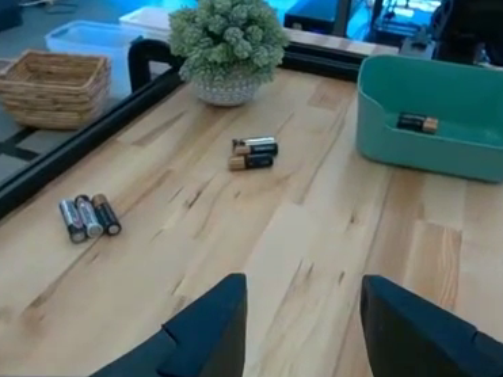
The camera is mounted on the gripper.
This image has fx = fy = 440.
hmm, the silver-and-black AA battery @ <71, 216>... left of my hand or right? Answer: It's left for the silver-and-black AA battery @ <71, 216>.
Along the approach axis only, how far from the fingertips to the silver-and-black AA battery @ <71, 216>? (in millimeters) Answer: Approx. 272 millimeters.
